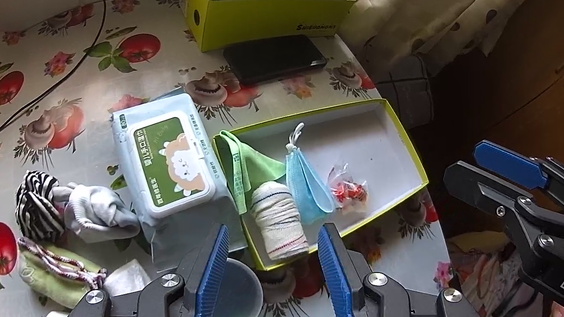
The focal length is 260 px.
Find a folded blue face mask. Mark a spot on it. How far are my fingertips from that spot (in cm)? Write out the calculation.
Where the fingertips would meet: pixel (270, 231), depth ≈ 13.1 cm
Folded blue face mask: pixel (306, 185), depth ≈ 29.1 cm
Ahead = object depth - fingertip depth = 29.1 - 13.1 = 16.0 cm
Right of the fingertips ≈ 4.1 cm
Down from the fingertips ≈ -1.1 cm
Total distance = √(ahead² + right² + down²) = √(16.0² + 4.1² + (-1.1)²) = 16.6 cm
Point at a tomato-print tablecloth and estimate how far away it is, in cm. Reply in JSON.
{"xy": [90, 83], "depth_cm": 29.3}
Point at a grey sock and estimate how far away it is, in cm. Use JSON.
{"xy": [97, 210], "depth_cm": 20.3}
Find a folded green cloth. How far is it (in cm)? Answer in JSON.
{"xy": [247, 164], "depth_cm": 26.5}
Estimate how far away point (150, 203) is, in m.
0.203
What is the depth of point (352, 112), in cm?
38.0
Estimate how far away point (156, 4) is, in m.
0.383
